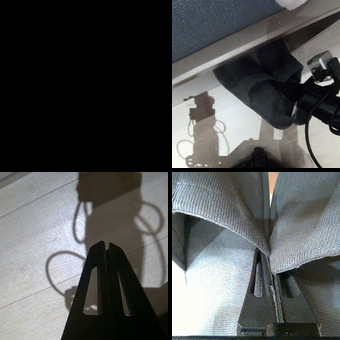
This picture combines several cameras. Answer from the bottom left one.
Input: Along the viewing direction, how far away is the spot at 58,307? Give it in centimetres.
Output: 55.2 centimetres.
Input: Along the viewing direction, how far away is the spot at 63,289? Give it in centimetres.
Output: 53.9 centimetres.
Input: Along the viewing direction, how far away is the spot at 75,233? Give it in centimetres.
Output: 49.9 centimetres.
Input: Along the viewing direction, how far away is the spot at 166,176? Give it in centimetres.
Output: 45.9 centimetres.
Input: Along the viewing direction, how far away is the spot at 0,267? Give it in centimetres.
Output: 52.8 centimetres.
